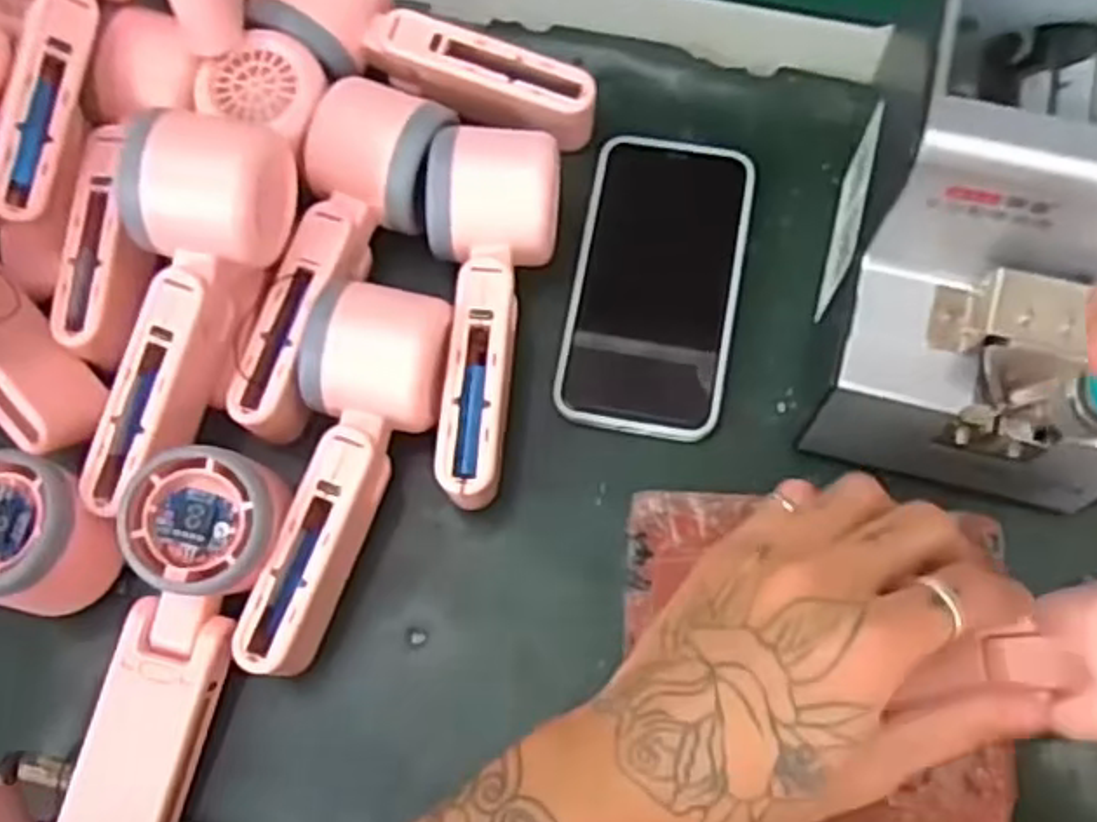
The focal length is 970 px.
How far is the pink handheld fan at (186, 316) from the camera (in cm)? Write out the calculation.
Edge pixels: (155, 111), (111, 516)
Physical span ≈ 16.9 cm
Span in the image = √((155 − 111)² + (516 − 111)²) = 407 px
Distance = focal length × physical span / span in the image = 970 × 16.9 / 407 = 40.3 cm
